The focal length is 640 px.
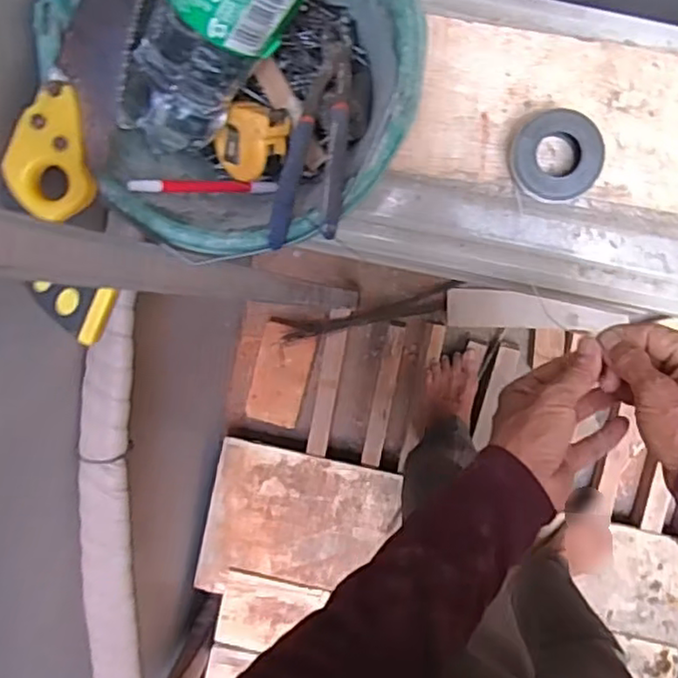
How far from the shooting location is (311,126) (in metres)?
0.519

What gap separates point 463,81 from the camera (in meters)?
0.605

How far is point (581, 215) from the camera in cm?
62.6

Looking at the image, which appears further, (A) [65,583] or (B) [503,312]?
(B) [503,312]

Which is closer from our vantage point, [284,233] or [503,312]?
[284,233]

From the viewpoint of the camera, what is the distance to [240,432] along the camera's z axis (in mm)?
1309

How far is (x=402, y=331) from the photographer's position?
117.6 cm

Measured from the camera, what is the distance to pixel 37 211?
18.70 inches

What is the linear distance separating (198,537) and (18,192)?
34.75 inches

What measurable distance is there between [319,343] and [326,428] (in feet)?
0.510

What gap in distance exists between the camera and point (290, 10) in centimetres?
44.8

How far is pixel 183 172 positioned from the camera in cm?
58.2

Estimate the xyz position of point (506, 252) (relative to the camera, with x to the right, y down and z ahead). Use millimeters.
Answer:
(175, -90, 653)

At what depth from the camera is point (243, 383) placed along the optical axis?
1.284 m

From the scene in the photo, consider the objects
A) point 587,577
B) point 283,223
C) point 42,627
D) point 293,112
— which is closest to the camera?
point 283,223

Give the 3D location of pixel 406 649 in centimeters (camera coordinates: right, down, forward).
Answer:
(3.7, 16.3, 35.1)

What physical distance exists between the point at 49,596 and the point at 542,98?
28.08 inches

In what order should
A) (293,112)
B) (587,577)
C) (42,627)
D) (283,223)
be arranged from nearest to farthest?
(283,223), (293,112), (42,627), (587,577)

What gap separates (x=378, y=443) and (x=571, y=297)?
607 mm

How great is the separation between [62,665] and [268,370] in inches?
22.50

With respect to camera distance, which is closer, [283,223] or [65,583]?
[283,223]

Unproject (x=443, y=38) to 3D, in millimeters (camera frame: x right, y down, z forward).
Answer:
(101, -291, 598)

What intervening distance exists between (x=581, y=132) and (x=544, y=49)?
0.320 ft
